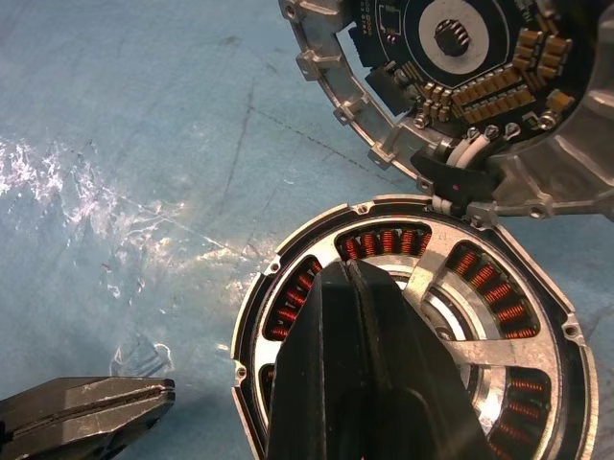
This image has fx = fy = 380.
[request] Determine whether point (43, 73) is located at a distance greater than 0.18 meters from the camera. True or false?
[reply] True
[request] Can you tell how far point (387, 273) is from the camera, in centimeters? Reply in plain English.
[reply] The camera is separated from point (387, 273) by 9.1 centimeters.
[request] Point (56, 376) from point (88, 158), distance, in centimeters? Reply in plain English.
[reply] distance from point (56, 376) to point (88, 158) is roughly 12.8 centimeters
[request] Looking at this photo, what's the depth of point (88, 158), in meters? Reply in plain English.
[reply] From the viewpoint of this photo, point (88, 158) is 0.235 meters away.
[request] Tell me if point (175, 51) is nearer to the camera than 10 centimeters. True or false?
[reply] False
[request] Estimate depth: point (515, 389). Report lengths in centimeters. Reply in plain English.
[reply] The distance between the lens and point (515, 389) is 9.6 centimeters.
